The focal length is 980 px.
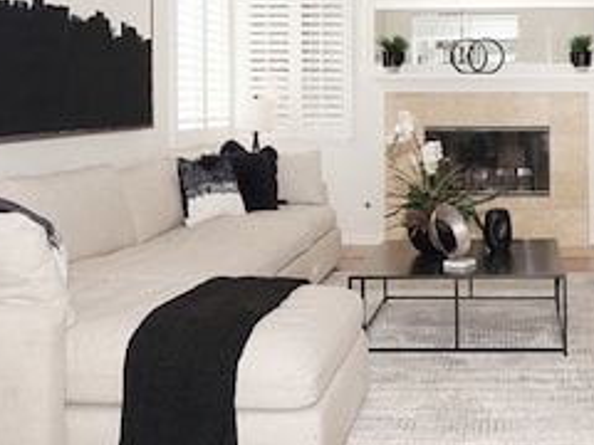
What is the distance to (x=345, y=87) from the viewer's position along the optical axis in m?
8.95

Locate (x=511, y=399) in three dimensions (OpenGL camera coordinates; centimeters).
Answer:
(94, -77, -429)

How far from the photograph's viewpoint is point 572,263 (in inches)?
304

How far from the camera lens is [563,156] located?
8.69 metres

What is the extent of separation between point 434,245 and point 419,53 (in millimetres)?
4616

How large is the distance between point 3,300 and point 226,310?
712 mm

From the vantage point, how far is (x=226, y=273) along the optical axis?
16.1ft

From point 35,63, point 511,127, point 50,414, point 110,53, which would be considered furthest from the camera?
point 511,127

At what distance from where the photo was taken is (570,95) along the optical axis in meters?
8.61

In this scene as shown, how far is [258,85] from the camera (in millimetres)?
9117

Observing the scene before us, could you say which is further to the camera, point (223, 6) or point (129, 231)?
point (223, 6)

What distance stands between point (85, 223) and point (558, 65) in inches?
203

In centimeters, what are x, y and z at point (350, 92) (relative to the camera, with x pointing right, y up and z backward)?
(48, 119, -894)

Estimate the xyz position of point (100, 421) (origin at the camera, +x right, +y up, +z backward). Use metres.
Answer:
(-0.61, -0.63, -3.42)

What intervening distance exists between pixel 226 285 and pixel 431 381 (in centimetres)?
116

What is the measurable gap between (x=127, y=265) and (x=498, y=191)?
479 centimetres

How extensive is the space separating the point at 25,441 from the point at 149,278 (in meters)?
1.37

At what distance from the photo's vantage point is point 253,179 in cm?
700

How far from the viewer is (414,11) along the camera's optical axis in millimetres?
9571

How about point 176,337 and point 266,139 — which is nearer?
point 176,337

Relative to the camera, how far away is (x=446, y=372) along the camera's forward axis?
4751 mm

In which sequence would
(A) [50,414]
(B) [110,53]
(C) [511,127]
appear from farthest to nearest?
(C) [511,127] → (B) [110,53] → (A) [50,414]

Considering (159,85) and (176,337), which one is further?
(159,85)
